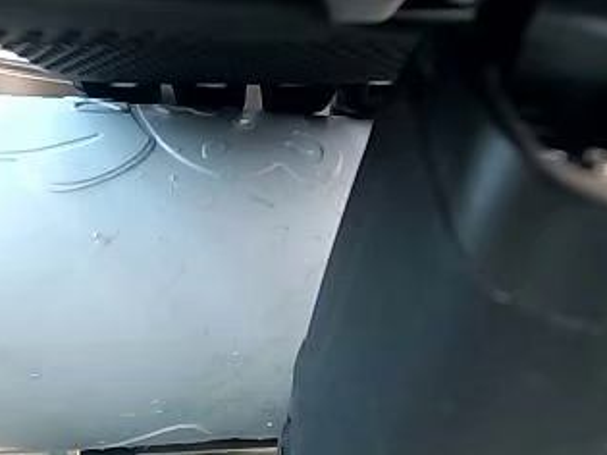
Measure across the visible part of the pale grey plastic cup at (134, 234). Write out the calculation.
Physical size ≈ 5.5 cm
Edges: (130, 444), (137, 107)
Size in pixels = √((137 − 130)² + (444 − 107)²) = 337 px
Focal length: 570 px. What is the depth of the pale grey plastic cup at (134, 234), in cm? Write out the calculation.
Distance from the camera = focal length × physical size / size in pixels = 570 × 5.5 / 337 = 9.3 cm
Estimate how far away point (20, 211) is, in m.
0.083
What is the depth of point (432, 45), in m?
0.048
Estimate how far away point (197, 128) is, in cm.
9.6
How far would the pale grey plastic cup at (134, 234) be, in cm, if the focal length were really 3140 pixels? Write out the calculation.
Distance from the camera = focal length × physical size / size in pixels = 3140 × 5.5 / 337 = 51.2 cm
